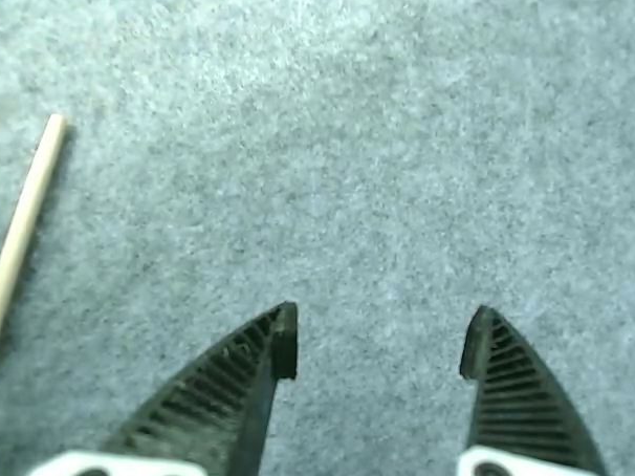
(1) Camera-to-spot at (525, 264) range? Tell me briefly.
Solution: Close to 169 mm.
(2) Farther one, the spot at (170, 409) or the spot at (528, 115)? Tell me briefly.
Solution: That's the spot at (528, 115).
(3) I'd like the distance from the camera to the spot at (496, 324). Tell me briefly.
Solution: Maybe 117 mm.
(4) Tell me the distance from the viewpoint to the spot at (278, 291). Tell me briefly.
Solution: About 153 mm from the camera.
